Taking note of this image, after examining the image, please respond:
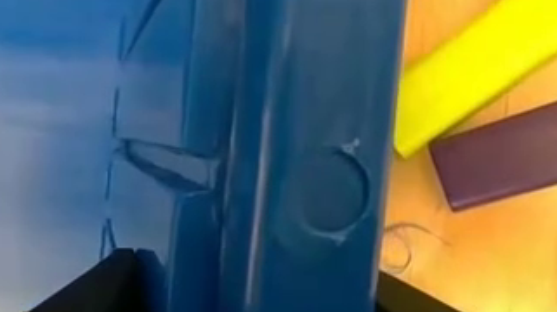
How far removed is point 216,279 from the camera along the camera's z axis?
70mm

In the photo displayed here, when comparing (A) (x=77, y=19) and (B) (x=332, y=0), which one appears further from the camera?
(A) (x=77, y=19)

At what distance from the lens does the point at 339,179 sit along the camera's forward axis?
6.6 centimetres

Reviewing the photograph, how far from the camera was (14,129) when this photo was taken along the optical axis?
0.497ft

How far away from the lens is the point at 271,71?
0.064 meters

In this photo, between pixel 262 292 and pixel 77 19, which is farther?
pixel 77 19

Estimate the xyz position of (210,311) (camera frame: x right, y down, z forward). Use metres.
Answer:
(-0.009, 0.020, 0.070)

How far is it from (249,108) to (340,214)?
16mm

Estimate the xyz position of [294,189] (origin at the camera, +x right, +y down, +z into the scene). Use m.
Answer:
(0.002, 0.004, 0.065)

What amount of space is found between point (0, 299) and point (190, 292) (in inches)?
4.20

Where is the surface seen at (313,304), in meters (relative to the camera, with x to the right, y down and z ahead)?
(0.004, 0.017, 0.066)

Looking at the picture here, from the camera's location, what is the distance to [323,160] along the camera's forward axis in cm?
6.6

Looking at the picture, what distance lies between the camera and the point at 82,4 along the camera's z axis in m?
0.155

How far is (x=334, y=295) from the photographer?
6.7cm

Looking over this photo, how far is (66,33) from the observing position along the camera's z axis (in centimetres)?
15.5

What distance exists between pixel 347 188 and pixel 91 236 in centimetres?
11.0

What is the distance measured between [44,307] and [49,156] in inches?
3.59

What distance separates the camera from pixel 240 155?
6.7cm

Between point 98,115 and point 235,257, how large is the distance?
104 millimetres

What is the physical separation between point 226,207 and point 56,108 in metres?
0.104
